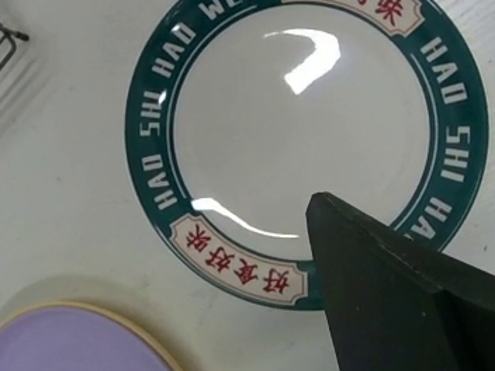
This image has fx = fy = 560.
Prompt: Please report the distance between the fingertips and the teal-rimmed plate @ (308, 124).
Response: 19.6 cm

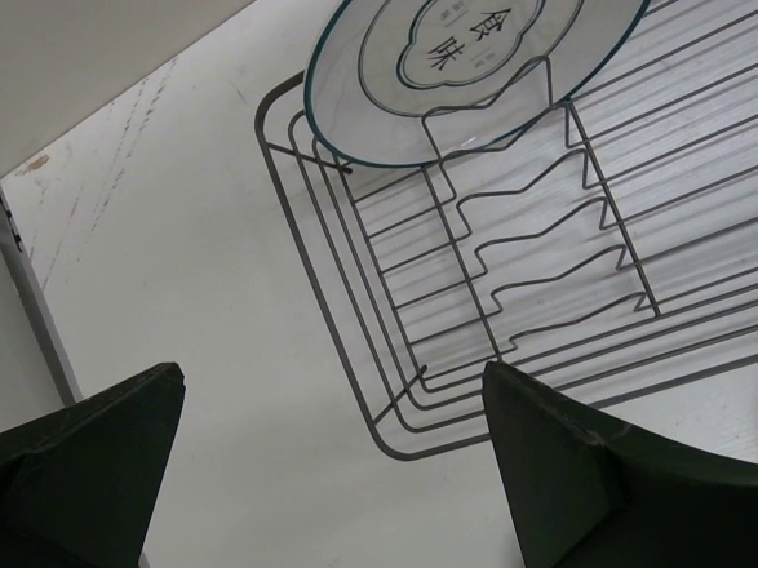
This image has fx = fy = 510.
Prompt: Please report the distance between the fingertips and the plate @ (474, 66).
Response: 25.4 cm

